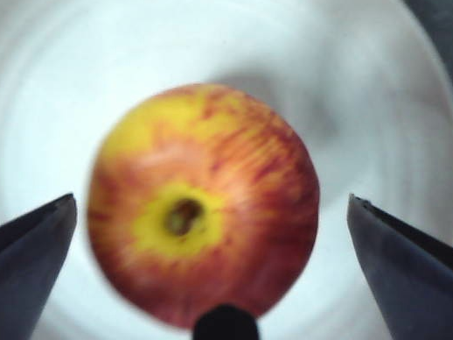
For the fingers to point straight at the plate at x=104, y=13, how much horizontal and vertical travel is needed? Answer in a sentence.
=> Correction is 4.7 centimetres left and 5.8 centimetres up.
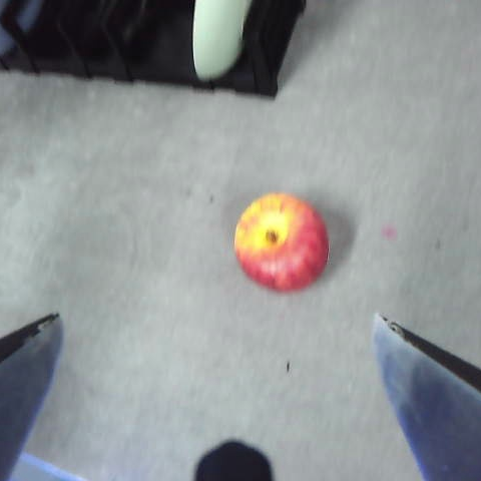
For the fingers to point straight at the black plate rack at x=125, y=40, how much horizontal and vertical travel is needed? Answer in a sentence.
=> Correction is 10.8 centimetres left and 9.5 centimetres up.
